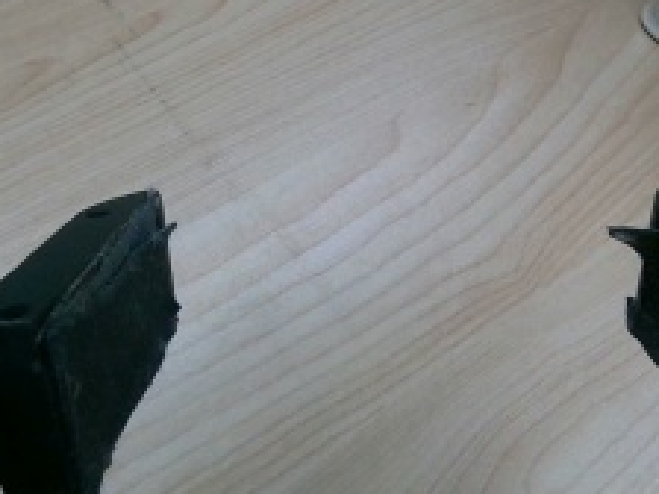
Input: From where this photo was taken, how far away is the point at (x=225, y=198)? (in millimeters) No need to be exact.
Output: 220 mm
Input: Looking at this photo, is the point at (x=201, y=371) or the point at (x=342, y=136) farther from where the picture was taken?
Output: the point at (x=342, y=136)
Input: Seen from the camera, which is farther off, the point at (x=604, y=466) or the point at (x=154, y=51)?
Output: the point at (x=154, y=51)
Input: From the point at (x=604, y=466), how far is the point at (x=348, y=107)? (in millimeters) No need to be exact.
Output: 151 mm
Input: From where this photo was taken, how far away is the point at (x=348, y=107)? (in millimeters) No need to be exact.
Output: 242 mm
